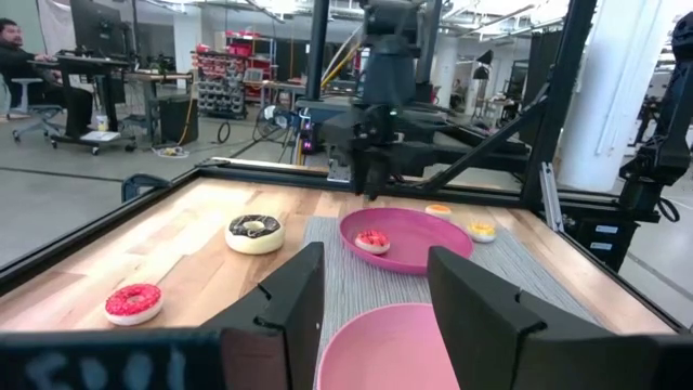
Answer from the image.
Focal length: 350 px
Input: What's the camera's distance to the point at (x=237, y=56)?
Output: The point at (x=237, y=56) sits about 4.119 m away.
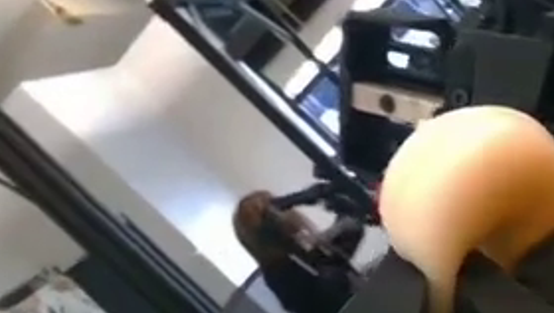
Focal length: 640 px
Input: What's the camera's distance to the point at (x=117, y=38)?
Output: The point at (x=117, y=38) sits about 5.031 m away.
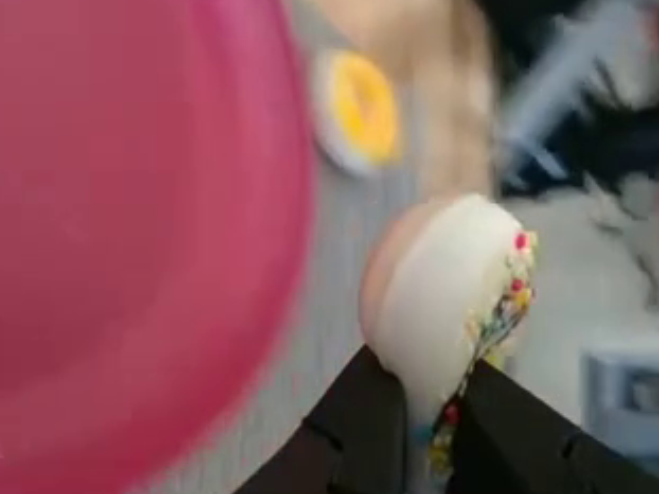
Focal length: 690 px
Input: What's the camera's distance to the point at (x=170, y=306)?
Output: The point at (x=170, y=306) sits about 0.175 m away.
